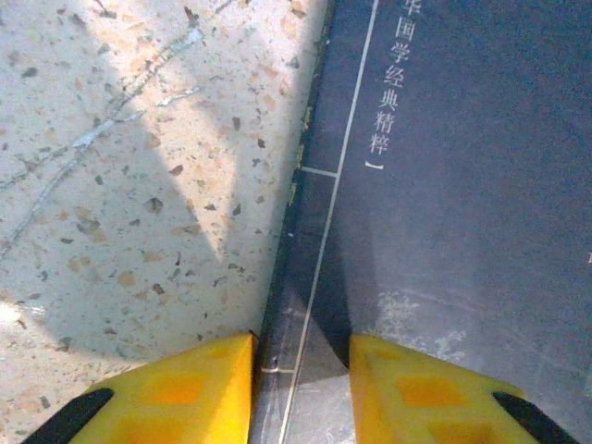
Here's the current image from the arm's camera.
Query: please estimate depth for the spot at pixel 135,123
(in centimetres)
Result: About 7.6 centimeters.
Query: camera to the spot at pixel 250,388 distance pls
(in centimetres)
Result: About 8.6 centimeters.
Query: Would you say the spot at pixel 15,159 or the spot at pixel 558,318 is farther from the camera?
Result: The spot at pixel 558,318.
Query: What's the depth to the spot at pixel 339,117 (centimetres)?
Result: About 8.2 centimeters.
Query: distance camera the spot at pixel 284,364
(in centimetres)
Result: About 8.9 centimeters.
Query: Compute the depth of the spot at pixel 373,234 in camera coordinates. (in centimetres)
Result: About 8.8 centimeters.
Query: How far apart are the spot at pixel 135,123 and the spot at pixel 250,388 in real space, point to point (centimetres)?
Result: About 6.6 centimeters.
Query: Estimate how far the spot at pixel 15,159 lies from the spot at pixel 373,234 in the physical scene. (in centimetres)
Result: About 7.8 centimeters.
